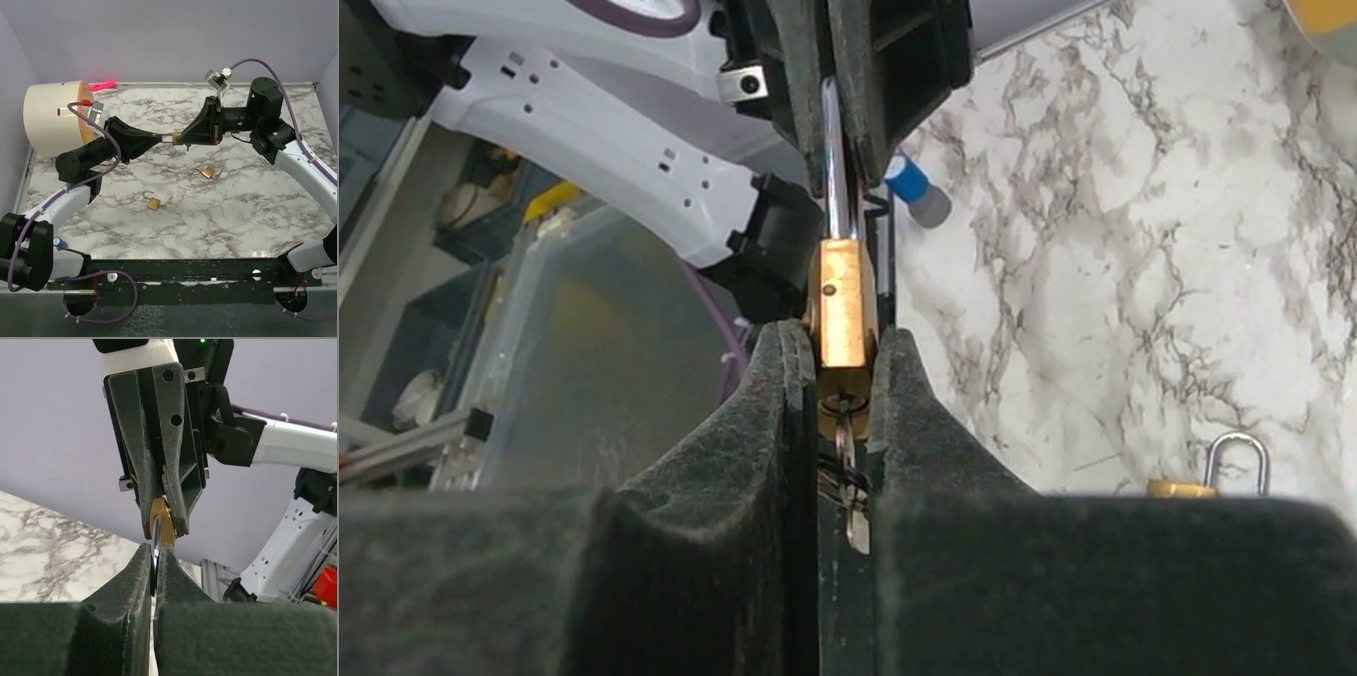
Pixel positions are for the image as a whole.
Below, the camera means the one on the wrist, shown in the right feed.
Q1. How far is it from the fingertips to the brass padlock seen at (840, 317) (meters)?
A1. 0.015 meters from the fingertips.

